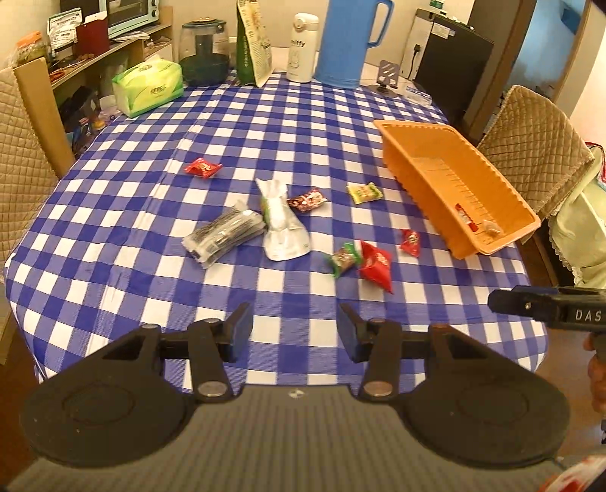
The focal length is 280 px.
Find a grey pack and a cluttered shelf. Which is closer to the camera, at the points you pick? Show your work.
Grey pack: at (225, 234), depth ≈ 29.9 cm
Cluttered shelf: at (87, 64), depth ≈ 62.9 cm
Depths: 29.9 < 62.9
Closer: grey pack
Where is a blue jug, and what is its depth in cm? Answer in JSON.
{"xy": [346, 42], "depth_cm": 57.9}
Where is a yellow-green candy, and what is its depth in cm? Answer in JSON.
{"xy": [364, 193], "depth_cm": 38.7}
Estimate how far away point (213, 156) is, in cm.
41.5
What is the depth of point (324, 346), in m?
0.257
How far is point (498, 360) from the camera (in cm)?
6.0
